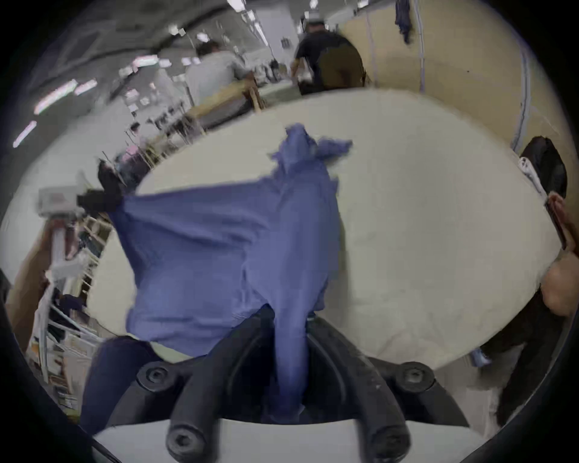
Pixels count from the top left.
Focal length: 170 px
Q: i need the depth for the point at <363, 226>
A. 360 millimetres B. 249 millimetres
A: B.
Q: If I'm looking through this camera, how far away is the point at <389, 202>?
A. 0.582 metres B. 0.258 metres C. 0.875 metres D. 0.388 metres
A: B.
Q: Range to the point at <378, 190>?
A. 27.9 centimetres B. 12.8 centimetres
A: A.
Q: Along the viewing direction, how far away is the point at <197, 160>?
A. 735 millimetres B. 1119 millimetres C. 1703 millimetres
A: A.
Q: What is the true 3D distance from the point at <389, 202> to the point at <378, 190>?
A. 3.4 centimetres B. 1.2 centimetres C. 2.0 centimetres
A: A.
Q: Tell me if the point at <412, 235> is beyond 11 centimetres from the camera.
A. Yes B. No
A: A.
